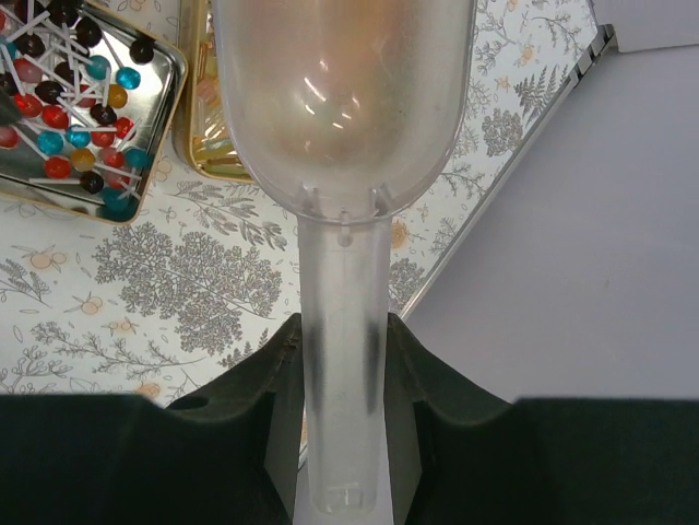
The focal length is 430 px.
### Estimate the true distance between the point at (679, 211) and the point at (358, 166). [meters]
0.428 meters

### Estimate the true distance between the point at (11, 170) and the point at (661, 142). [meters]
0.571 meters

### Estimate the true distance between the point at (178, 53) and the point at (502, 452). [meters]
0.305 meters

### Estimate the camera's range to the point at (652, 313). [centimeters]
37.2 centimeters

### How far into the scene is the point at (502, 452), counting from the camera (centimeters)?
3.8 centimeters

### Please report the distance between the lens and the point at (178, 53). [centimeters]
27.2 centimeters

